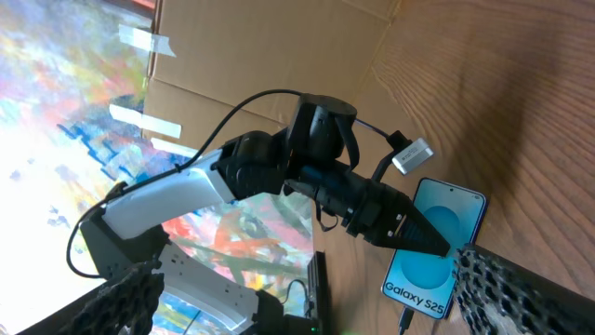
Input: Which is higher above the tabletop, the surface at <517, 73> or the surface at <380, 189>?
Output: surface at <380, 189>
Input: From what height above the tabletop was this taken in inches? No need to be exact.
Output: 10
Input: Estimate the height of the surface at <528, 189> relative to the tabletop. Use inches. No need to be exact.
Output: 0
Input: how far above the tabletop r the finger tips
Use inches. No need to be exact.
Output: 9
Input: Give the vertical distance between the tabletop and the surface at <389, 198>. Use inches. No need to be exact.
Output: 4
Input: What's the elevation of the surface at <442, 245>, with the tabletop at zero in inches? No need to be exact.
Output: 1
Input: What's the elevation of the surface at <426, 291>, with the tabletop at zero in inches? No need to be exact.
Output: 1
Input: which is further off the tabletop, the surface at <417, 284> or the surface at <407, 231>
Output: surface at <407, 231>
